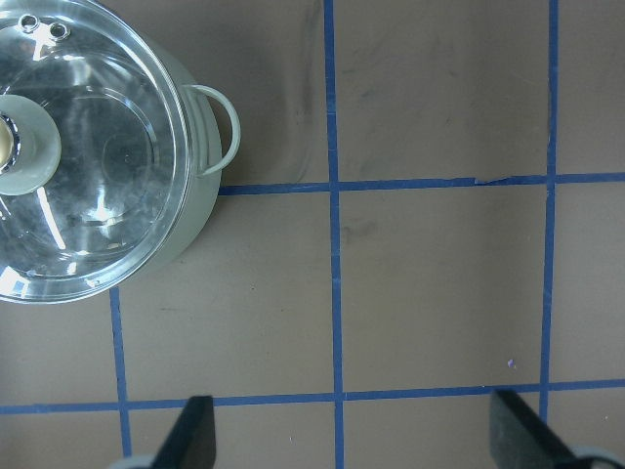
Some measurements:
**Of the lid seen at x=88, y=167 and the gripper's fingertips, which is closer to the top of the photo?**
the lid seen at x=88, y=167

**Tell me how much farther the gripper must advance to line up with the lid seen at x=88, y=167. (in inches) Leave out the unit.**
8.9

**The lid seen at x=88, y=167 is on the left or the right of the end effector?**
left

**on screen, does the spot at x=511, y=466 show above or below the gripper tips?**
below

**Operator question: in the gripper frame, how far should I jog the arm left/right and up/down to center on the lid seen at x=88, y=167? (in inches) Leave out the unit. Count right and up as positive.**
(-7.9, 3.7)

